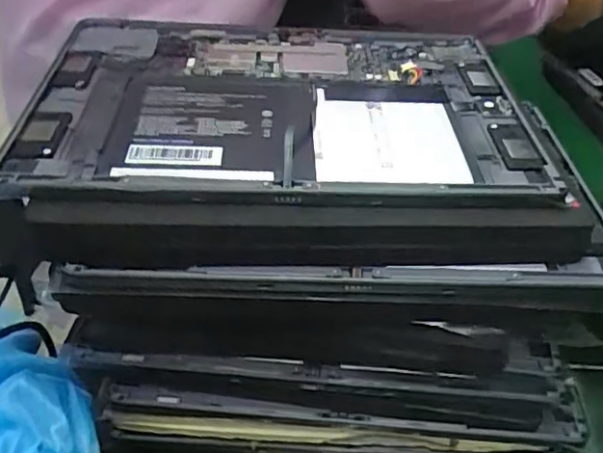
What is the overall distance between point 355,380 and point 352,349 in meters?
0.02

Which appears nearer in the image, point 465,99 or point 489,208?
point 489,208

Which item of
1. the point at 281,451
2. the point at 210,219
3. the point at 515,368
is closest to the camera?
the point at 210,219

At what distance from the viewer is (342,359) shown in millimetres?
300

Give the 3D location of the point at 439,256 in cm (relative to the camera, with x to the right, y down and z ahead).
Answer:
(6.1, 1.3, 25.9)

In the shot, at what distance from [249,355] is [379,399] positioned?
7.1 cm

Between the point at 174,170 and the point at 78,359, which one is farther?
the point at 78,359

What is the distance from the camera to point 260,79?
0.34 meters

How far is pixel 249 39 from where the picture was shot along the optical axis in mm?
377

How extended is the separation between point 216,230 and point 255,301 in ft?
0.12

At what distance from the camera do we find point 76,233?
0.815 ft

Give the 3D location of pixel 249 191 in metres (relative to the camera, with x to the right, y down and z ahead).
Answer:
(-0.023, -0.016, 0.258)

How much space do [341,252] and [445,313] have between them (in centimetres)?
5.4

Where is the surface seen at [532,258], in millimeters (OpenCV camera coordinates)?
(104, 15, 264)

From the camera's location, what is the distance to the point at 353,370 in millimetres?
305

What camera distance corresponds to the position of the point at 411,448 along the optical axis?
0.33 meters

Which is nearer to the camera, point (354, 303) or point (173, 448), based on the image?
point (354, 303)

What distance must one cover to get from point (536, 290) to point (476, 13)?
0.41 meters

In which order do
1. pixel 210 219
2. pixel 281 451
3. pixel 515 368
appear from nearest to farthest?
1. pixel 210 219
2. pixel 515 368
3. pixel 281 451

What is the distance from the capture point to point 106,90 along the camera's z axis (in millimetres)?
316

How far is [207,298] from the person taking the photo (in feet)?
0.83

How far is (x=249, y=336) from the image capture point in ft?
0.94

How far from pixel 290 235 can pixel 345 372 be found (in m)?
0.09
